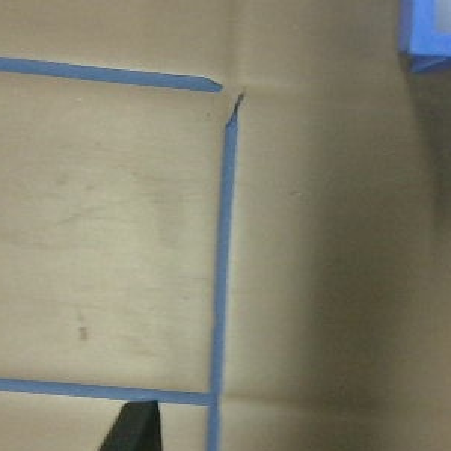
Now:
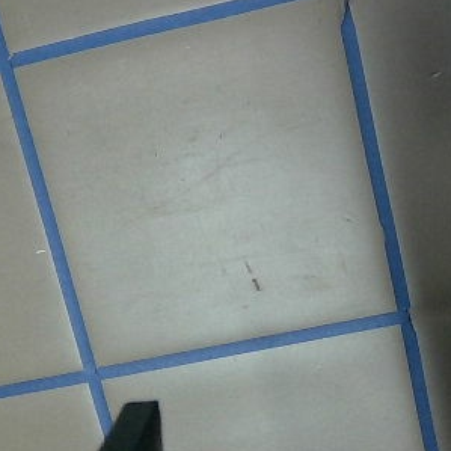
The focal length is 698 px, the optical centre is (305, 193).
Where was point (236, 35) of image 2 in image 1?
[129, 102]
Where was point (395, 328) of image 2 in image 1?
[203, 408]
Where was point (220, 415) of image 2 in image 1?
[11, 444]
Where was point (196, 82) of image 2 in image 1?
[80, 132]
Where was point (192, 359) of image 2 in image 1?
out of view
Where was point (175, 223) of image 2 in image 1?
[21, 255]
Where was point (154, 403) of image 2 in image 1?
on the gripper
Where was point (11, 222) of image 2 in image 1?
out of view
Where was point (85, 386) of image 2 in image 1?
out of view
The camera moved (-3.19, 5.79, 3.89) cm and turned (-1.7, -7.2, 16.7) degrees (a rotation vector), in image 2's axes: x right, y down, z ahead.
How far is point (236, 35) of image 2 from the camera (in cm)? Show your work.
In image 1: (129, 102)
Lens distortion: small
With the camera's turn undone = (129, 102) rotated by (1.7, 7.2, -16.7) degrees = (197, 124)
Parallax in y = 124 − 35 = 89 px
Pixels from centre = 124 − 193 = -69 px
Depth = (focal length × move down − pixels from centre × move ahead) ÷ parallax = (698 × 5.79 − (-69) × 3.89) ÷ 89 = (4041.42 − (-268.41)) ÷ 89 = 4309.83 ÷ 89 = 48.4 cm
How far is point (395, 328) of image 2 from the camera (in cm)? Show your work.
In image 1: (203, 408)
Lens distortion: small
With the camera's turn undone = (203, 408) rotated by (1.7, 7.2, -16.7) degrees = (353, 392)
Parallax in y = 392 − 328 = 64 px
Pixels from centre = 392 − 193 = 199 px
Depth = (focal length × move down − pixels from centre × move ahead) ÷ parallax = (698 × 5.79 − 199 × 3.89) ÷ 64 = (4041.42 − 774.11) ÷ 64 = 3267.31 ÷ 64 = 51.1 cm
